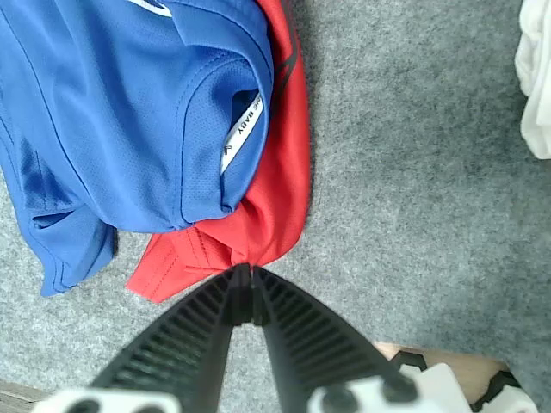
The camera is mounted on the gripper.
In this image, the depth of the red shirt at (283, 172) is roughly 0.208 metres.
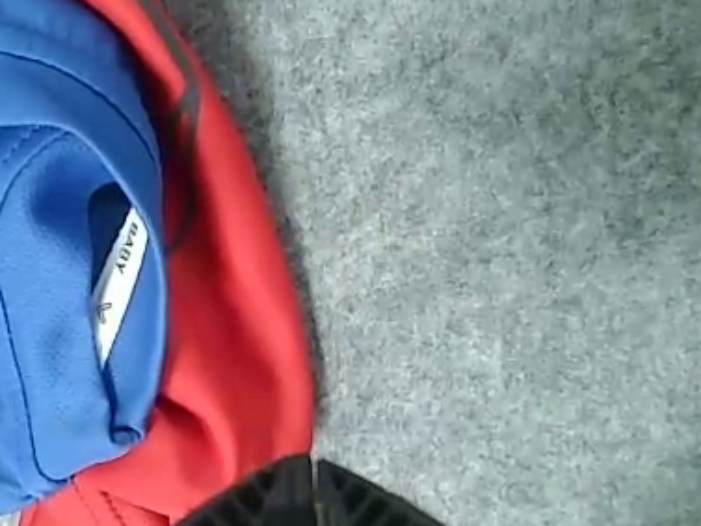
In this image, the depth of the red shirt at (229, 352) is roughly 0.208 metres.
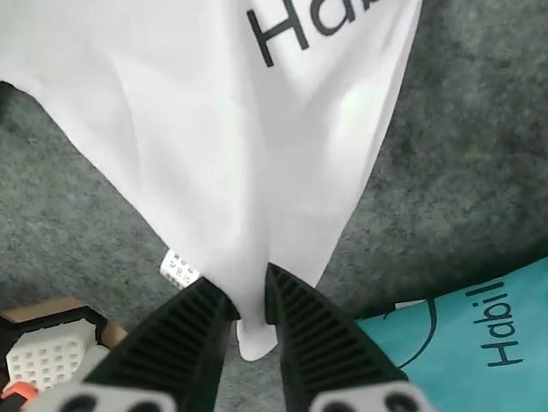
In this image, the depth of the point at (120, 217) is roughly 0.221 metres.
